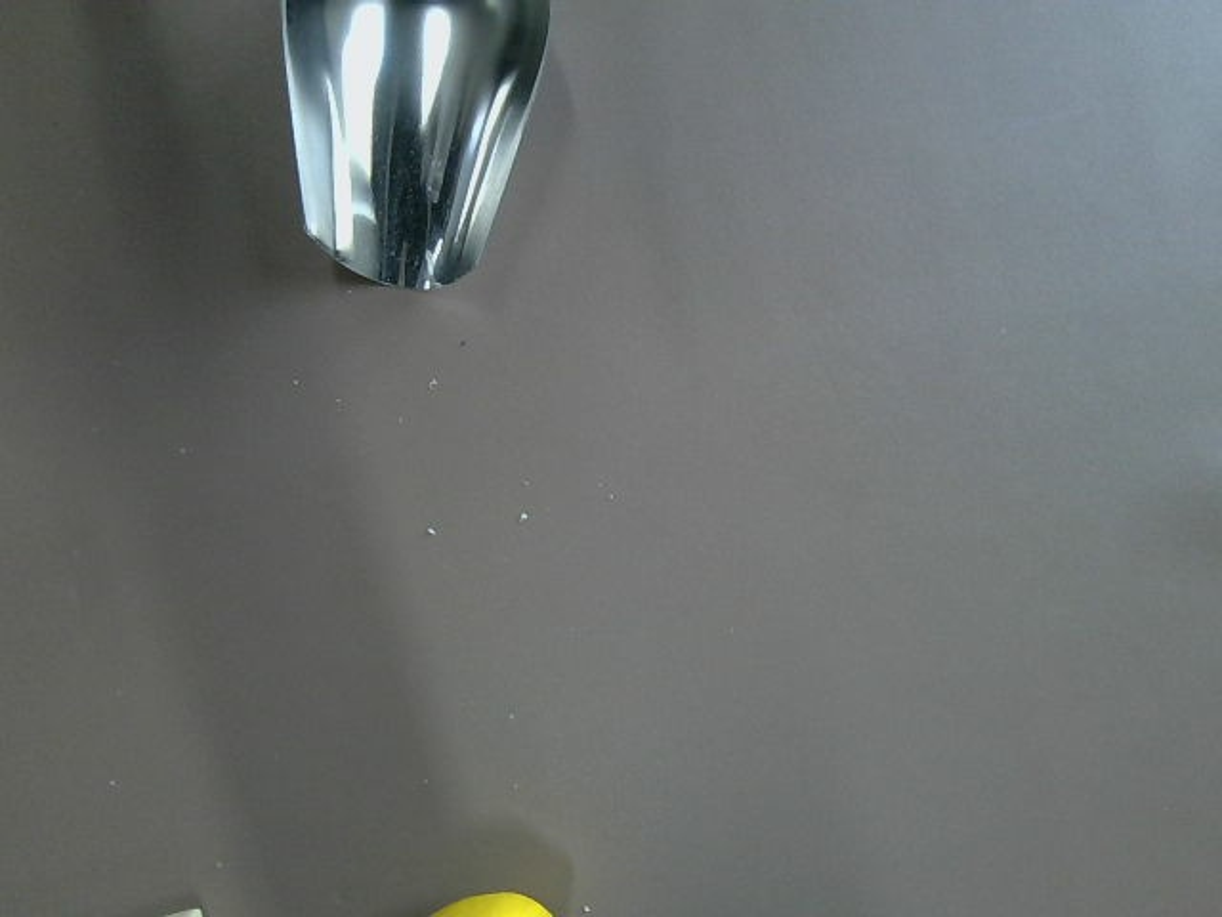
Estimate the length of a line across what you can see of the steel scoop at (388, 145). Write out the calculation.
Real size ≈ 8.3 cm
Opposite edges: (294, 145), (520, 145)
Size in the image = 520 - 294 = 226 px
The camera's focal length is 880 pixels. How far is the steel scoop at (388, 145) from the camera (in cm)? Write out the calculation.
Distance = focal length · real size / size in the image = 880 · 8.3 / 226 = 32.3 cm
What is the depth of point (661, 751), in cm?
38.6
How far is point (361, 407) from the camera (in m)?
0.366
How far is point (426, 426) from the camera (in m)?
0.368
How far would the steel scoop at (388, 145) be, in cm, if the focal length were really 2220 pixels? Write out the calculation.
Distance = focal length · real size / size in the image = 2220 · 8.3 / 226 = 81.5 cm
